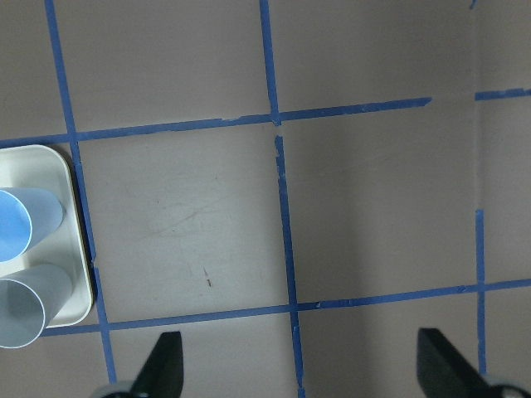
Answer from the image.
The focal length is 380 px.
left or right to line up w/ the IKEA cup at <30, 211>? left
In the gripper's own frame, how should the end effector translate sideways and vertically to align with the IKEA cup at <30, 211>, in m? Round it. left: 0.25 m, up: 0.02 m
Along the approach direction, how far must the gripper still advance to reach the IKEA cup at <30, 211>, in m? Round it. 0.23 m
